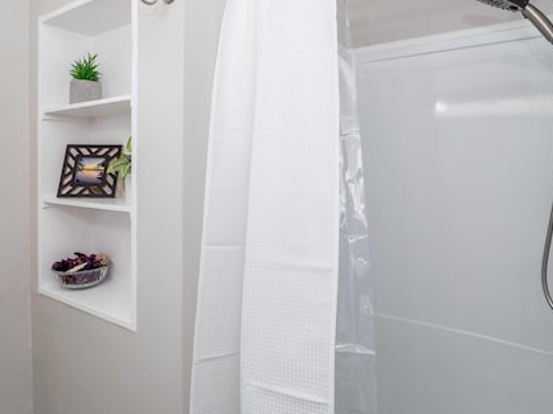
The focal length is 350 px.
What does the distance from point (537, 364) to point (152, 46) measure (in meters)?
1.69

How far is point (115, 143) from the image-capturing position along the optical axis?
4.49ft

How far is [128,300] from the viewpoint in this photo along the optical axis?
1.23 m

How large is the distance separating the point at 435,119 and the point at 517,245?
1.88 ft

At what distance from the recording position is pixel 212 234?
3.18 ft

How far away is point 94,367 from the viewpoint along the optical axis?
1.19 metres

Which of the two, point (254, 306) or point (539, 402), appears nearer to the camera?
point (254, 306)

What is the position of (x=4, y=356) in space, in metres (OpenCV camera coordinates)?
(-1.00, 0.55, 1.32)

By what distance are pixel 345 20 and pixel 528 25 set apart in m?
0.74

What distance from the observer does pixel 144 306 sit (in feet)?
3.41

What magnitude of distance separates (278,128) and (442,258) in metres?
0.98

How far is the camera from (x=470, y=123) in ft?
4.53

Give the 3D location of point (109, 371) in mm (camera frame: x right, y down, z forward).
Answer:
(-540, 526, 1152)

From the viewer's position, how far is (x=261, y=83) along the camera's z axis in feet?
2.95

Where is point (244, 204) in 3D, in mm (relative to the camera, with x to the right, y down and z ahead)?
(-93, -10, 1004)

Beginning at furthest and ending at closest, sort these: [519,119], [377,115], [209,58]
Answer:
[377,115]
[519,119]
[209,58]

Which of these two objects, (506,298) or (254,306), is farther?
(506,298)

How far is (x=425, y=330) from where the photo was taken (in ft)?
4.99

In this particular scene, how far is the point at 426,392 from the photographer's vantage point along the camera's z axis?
5.01 feet

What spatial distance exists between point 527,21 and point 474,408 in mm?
1483

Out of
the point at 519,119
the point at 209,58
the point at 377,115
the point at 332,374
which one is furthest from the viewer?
the point at 377,115

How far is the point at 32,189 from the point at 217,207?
0.85 meters
